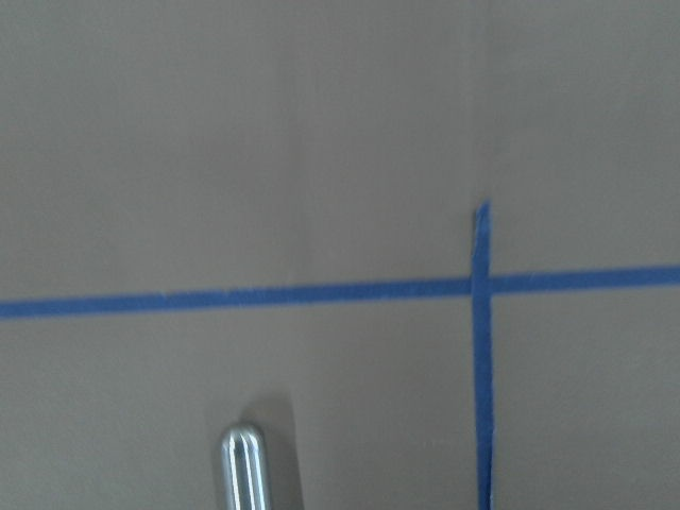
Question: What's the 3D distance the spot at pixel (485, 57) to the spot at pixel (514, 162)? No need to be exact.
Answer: About 6cm.

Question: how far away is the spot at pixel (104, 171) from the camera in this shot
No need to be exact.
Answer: About 31cm.

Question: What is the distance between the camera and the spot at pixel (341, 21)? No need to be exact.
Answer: About 30cm.

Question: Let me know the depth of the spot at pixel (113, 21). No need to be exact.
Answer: About 31cm.

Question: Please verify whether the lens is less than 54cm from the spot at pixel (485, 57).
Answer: Yes.

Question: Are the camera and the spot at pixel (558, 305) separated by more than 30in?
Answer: No.

